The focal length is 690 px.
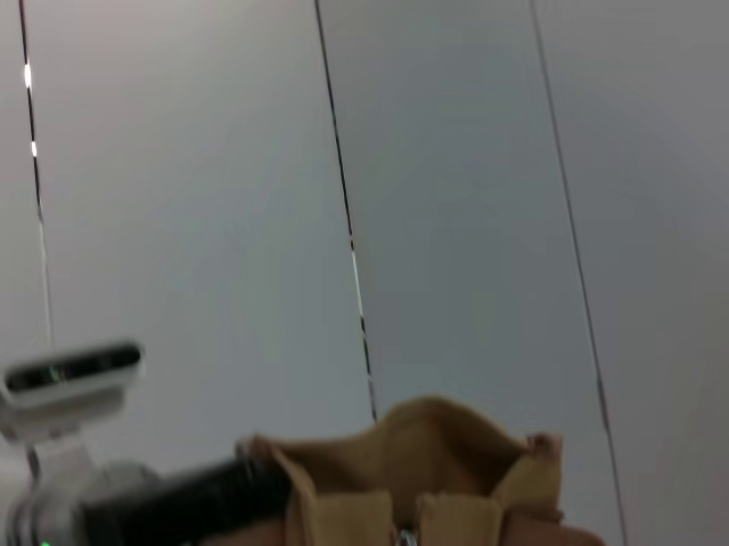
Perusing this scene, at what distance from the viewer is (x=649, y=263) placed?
1.977ft

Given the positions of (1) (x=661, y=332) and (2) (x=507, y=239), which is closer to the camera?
(1) (x=661, y=332)

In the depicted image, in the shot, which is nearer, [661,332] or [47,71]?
[661,332]

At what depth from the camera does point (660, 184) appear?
591 mm

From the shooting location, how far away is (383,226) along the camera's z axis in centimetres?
93.2

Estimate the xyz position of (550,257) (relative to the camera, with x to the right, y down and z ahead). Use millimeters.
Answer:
(179, -17, 692)

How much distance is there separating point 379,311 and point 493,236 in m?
0.24

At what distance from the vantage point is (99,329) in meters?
0.81

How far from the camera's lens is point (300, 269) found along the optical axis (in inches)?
37.48

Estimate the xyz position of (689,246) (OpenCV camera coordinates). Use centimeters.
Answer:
(26.1, -2.3, 57.2)

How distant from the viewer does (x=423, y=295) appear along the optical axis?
86.7 cm

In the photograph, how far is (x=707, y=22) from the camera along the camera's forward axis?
1.808ft

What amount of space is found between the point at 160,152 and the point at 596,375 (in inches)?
23.09

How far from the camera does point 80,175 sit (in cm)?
82.7

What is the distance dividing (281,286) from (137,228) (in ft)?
0.66

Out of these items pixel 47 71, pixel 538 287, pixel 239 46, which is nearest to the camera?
pixel 538 287

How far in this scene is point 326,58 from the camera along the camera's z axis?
102.6 cm

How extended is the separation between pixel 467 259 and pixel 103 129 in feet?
1.54

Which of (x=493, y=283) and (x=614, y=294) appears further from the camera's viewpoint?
(x=493, y=283)

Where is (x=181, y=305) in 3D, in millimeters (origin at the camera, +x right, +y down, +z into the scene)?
(-238, 39, 865)

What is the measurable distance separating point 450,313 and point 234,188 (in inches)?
13.22

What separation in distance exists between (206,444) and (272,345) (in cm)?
14.9

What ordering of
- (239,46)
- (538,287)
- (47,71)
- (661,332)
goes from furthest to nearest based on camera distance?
(239,46) → (47,71) → (538,287) → (661,332)
